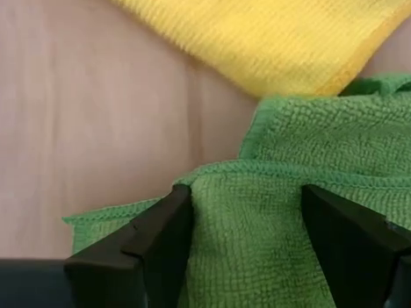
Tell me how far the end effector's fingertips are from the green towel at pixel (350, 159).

I estimate 4.1 cm.

